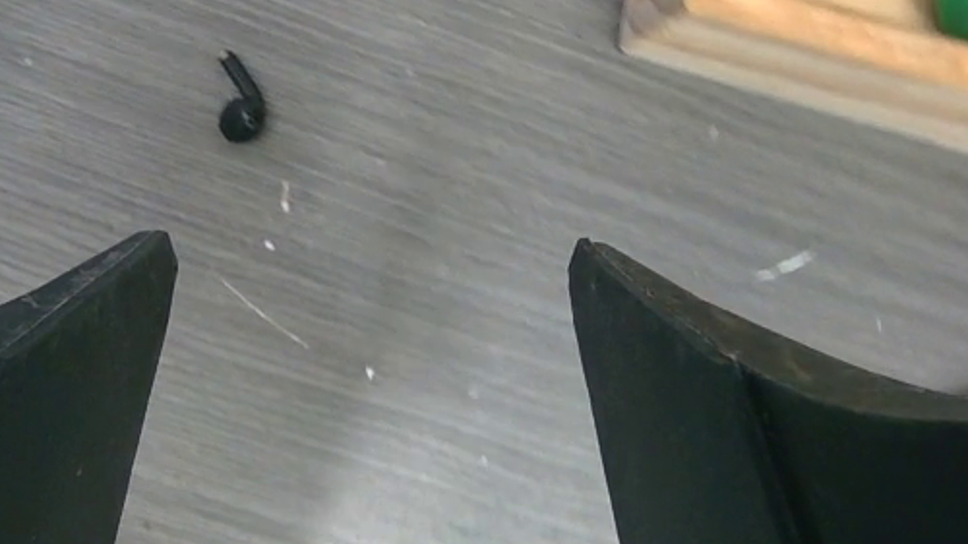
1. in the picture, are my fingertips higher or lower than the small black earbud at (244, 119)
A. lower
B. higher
A
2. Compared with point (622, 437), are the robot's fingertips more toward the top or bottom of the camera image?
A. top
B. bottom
A
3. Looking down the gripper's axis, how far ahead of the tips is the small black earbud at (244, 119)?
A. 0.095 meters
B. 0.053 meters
A
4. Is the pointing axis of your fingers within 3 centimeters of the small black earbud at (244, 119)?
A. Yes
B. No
B
